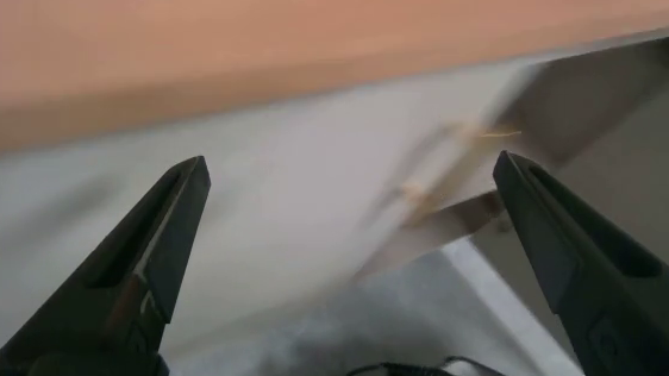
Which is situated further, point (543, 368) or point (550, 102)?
point (543, 368)

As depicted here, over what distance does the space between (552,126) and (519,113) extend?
0.225 ft

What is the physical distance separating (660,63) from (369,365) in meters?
0.72

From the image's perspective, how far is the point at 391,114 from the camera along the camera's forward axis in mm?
233

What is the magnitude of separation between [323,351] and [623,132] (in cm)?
67.1

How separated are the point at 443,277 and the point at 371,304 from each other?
8.15 inches

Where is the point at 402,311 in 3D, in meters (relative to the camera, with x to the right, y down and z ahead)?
(0.159, 0.289, 0.912)

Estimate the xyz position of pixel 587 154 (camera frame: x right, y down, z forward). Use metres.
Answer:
(0.405, -0.054, 0.624)

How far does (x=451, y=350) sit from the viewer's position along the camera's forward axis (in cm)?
89.6

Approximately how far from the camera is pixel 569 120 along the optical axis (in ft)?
2.09

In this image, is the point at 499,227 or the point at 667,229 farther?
the point at 499,227

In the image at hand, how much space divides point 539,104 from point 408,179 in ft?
1.51

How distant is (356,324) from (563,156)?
0.54 m

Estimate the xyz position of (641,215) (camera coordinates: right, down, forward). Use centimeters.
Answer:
(46.9, 4.3, 59.7)

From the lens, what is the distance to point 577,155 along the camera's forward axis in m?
0.64

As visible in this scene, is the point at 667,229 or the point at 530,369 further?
the point at 530,369

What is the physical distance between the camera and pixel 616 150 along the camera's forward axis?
0.59 meters

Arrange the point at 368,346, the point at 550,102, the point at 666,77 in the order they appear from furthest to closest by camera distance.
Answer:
the point at 368,346, the point at 550,102, the point at 666,77

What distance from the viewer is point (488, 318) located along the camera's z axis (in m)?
0.95

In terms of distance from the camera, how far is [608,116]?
1.907 feet

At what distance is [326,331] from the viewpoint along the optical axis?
847 millimetres

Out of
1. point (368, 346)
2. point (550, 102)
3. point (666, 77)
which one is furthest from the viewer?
point (368, 346)

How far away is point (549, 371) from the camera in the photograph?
929 millimetres
